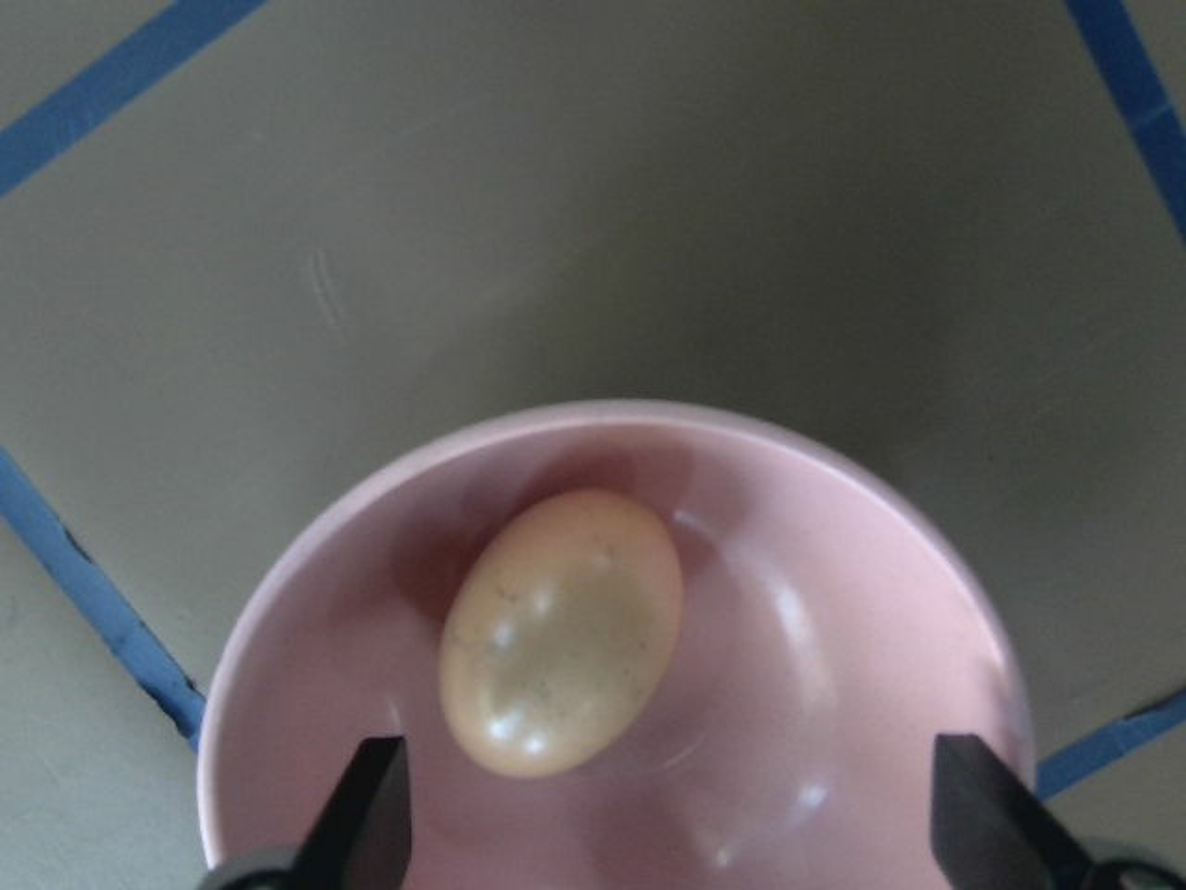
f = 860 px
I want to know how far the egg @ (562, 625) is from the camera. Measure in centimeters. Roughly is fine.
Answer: Estimated at 16 cm.
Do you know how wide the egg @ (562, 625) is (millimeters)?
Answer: I'd put it at 42 mm.
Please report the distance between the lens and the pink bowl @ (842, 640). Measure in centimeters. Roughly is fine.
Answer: That's 17 cm.
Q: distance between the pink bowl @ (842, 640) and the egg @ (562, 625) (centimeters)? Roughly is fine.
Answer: Approximately 6 cm.
